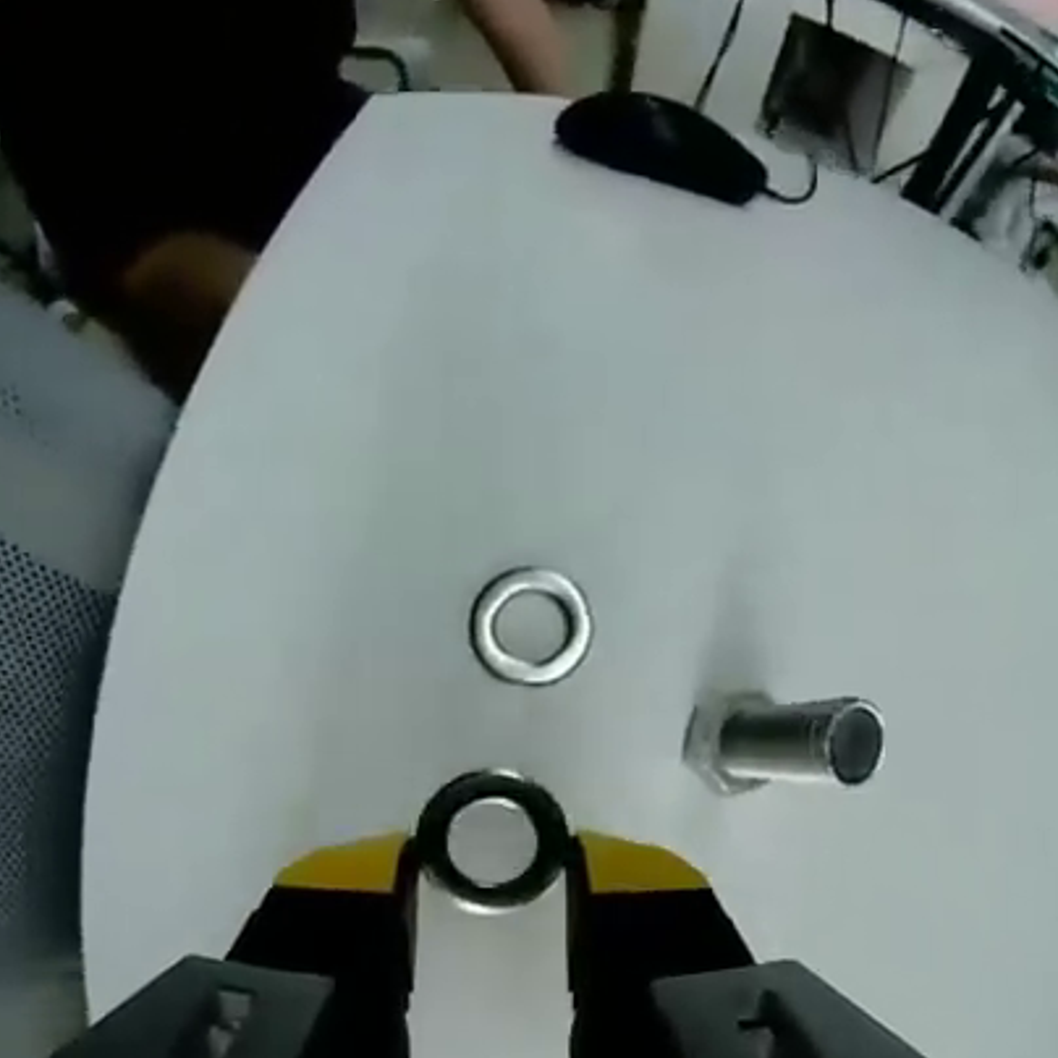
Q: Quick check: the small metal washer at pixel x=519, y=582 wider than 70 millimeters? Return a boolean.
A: False
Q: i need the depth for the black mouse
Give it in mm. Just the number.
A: 200
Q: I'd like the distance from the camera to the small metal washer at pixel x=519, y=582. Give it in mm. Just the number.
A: 169
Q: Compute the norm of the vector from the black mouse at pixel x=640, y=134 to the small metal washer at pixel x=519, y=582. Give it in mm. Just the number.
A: 247
